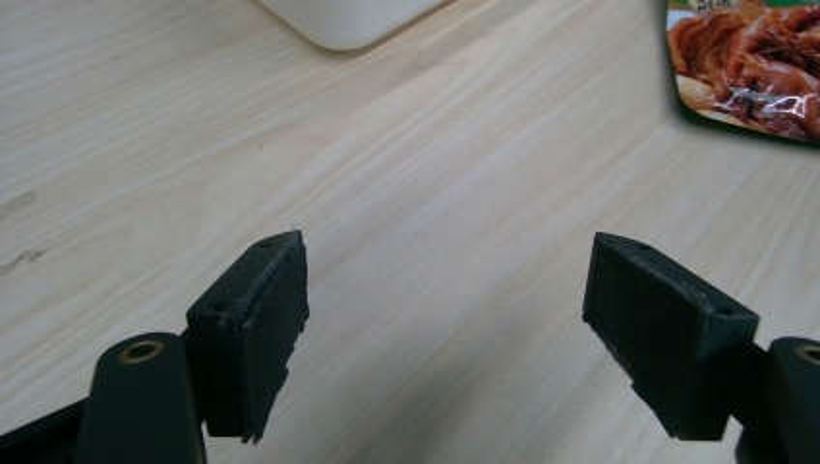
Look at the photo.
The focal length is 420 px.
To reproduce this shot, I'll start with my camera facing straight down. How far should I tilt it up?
Around 30 deg.
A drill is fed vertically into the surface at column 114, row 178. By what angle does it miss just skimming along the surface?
Around 90 deg.
